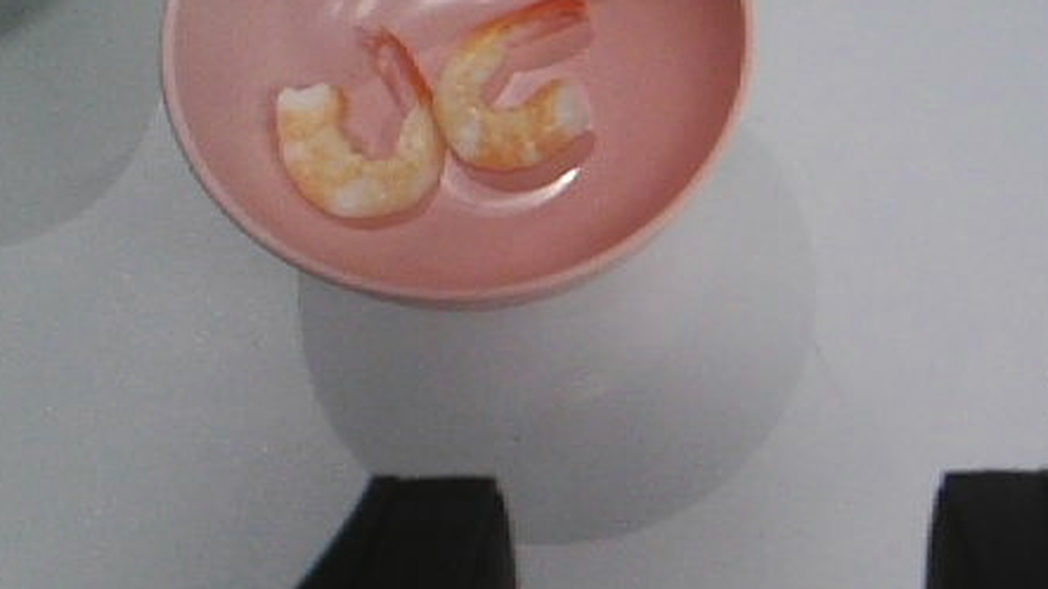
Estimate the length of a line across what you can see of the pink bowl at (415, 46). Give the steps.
Actual span ≈ 13.2 cm
Edges: (164, 46), (748, 46)
Span in pixels = 748 - 164 = 584 px
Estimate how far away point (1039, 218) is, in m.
0.33
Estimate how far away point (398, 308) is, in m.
0.31
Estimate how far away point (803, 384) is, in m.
0.31
